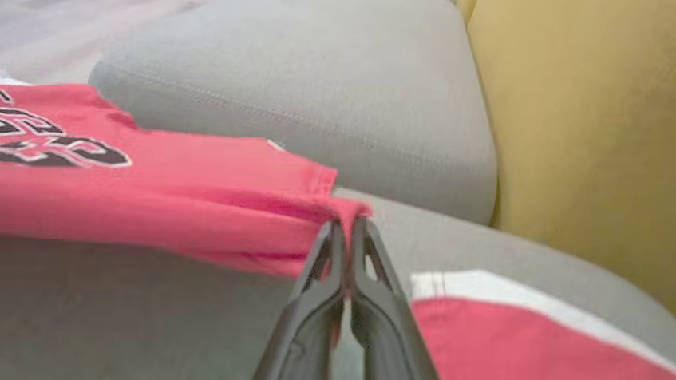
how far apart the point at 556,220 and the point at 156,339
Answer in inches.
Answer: Approximately 16 inches.
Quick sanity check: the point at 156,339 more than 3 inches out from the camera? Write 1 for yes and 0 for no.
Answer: 1
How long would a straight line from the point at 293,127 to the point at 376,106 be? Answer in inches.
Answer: About 4 inches.
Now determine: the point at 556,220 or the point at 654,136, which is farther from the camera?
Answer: The farther one is the point at 556,220.
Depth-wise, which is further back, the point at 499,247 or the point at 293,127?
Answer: The point at 293,127, I'd say.
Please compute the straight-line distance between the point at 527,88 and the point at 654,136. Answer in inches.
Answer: roughly 9 inches
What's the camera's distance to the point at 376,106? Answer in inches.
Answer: 19 inches.
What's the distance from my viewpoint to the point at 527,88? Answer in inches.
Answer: The camera is 22 inches from the point at 527,88.
